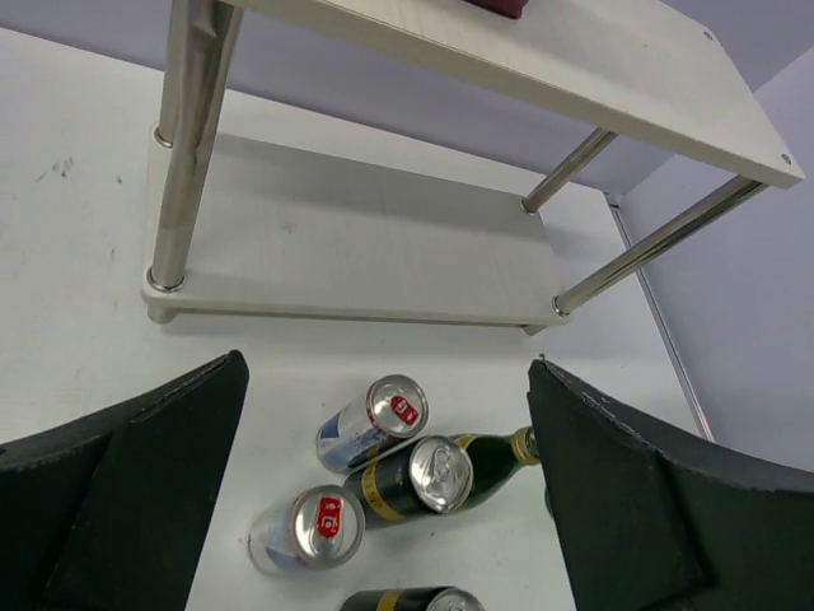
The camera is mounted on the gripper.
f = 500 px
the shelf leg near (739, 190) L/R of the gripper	right
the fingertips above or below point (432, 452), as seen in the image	above
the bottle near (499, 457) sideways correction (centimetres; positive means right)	7.9
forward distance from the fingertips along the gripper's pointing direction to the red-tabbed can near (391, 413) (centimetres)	10.2
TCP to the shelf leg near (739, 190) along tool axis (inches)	11.4
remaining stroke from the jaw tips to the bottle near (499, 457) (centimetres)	7.8
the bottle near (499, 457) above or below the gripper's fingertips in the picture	below
